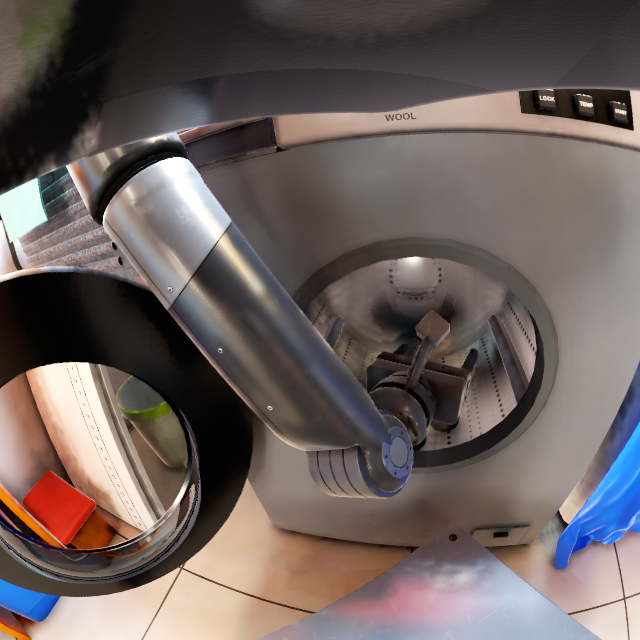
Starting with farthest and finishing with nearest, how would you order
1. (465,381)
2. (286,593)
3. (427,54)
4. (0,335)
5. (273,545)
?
(273,545), (286,593), (465,381), (0,335), (427,54)

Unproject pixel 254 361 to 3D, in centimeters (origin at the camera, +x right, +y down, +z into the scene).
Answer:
(-4.0, 2.5, 19.1)

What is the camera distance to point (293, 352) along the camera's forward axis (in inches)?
7.79

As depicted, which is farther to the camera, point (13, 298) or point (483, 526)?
point (483, 526)

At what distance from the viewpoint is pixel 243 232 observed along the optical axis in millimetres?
315

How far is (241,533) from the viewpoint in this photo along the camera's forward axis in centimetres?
64.0

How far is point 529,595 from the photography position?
215mm

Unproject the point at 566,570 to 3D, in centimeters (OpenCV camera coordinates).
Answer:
(52.2, 53.0, 38.1)

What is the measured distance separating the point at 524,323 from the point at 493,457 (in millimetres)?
282

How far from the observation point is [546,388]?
0.983 ft

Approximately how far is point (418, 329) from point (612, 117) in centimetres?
27.6

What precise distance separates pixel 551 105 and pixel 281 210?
266mm

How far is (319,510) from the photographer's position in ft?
1.785

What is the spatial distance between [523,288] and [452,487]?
0.331 m

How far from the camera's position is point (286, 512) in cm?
58.4

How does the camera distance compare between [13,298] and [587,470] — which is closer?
[13,298]

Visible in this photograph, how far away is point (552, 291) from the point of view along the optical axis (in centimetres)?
25.5

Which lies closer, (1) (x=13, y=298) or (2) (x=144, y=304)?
(1) (x=13, y=298)

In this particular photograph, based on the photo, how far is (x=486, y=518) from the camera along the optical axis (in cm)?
44.6

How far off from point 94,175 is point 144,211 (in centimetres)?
4.6

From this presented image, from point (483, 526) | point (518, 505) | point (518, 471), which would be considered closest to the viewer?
point (518, 471)

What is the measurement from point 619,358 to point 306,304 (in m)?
0.378

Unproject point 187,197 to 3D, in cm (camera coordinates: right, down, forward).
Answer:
(-8.3, -7.6, 17.8)
